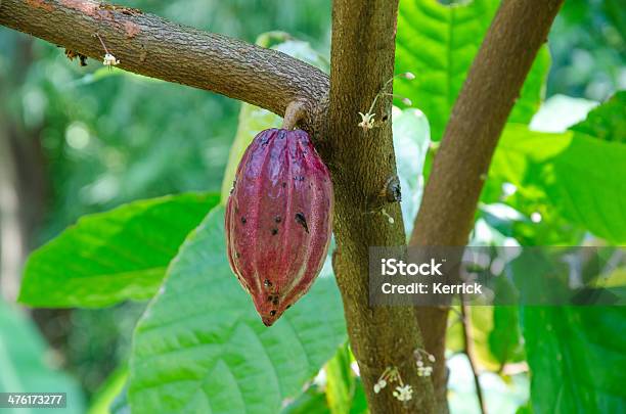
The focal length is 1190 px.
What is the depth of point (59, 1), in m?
0.959
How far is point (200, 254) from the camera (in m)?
1.251
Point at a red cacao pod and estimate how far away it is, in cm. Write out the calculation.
Position in the image: (278, 219)
Endpoints: (268, 325), (286, 131)
Apparent span = √((286 − 268)² + (325 − 131)²) = 195 px
Physical span ≈ 15.5 cm
Depth = focal length × physical span ÷ apparent span = 1190 × 15.5 ÷ 195 = 94.6 cm
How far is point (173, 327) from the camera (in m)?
1.226
